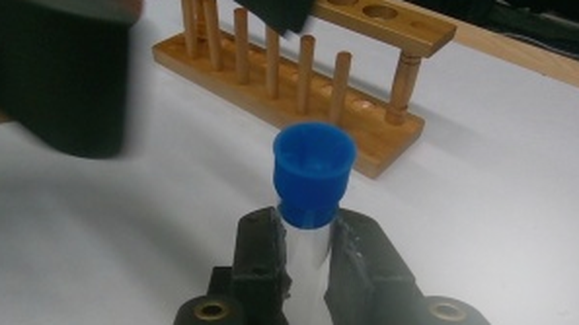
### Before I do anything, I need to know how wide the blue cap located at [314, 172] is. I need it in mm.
12 mm

